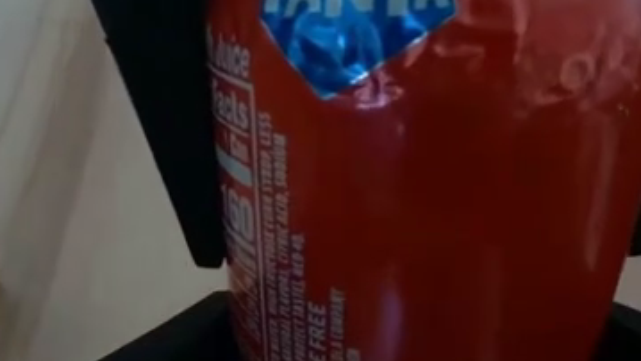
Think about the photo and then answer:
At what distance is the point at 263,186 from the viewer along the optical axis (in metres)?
0.074

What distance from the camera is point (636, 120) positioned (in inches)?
2.59

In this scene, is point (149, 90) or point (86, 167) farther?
point (86, 167)

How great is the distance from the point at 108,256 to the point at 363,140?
284 millimetres

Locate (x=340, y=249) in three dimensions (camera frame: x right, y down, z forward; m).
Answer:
(0.003, 0.009, 0.071)

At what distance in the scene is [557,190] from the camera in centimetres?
6.6

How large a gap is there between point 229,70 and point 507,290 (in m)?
0.044

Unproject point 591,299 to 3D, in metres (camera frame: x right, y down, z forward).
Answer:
(0.038, 0.016, 0.076)

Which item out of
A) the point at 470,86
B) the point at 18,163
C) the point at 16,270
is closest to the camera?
the point at 470,86

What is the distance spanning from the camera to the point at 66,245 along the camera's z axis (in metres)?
0.320

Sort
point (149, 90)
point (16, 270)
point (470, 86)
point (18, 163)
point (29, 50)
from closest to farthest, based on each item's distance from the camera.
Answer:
1. point (470, 86)
2. point (149, 90)
3. point (16, 270)
4. point (18, 163)
5. point (29, 50)

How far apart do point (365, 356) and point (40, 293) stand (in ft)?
0.883

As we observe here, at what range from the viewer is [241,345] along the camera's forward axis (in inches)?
3.62

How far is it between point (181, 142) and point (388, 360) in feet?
0.141

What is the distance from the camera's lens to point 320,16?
6.5 cm

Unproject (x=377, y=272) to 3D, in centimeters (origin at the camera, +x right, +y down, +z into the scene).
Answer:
(0.7, 1.1, 7.1)

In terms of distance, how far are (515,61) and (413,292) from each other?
0.030m

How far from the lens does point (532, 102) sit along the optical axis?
63 mm

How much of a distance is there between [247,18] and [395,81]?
19 mm

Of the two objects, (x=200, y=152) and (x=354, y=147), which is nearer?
(x=354, y=147)

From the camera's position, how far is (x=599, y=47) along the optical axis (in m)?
0.062

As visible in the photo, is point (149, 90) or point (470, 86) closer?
point (470, 86)

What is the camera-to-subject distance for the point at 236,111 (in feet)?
0.242
